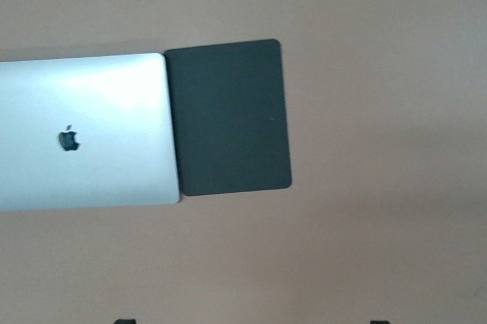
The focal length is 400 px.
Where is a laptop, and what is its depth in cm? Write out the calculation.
Location: (72, 132)
Edge pixels: (59, 59), (68, 207)
Size in the image = √((68 - 59)² + (207 - 59)²) = 148 px
Real size ≈ 21.1 cm
Distance = focal length × real size / size in the image = 400 × 21.1 / 148 = 57.0 cm
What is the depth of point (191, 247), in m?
0.604
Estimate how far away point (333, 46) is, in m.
0.531
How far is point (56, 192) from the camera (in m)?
0.580
